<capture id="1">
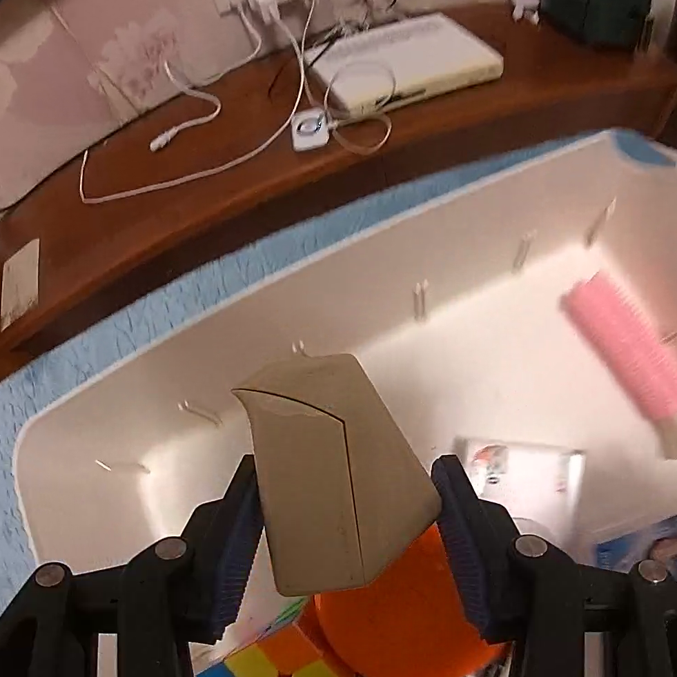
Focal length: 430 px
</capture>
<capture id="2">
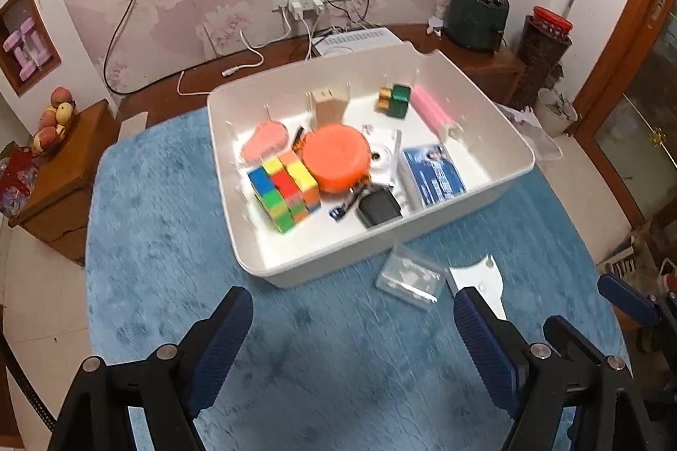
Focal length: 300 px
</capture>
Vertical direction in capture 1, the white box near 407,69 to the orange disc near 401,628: down.
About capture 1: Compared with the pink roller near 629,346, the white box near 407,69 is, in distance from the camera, farther.
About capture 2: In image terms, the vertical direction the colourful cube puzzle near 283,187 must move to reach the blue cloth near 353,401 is down.
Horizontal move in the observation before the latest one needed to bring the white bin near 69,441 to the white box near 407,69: right.
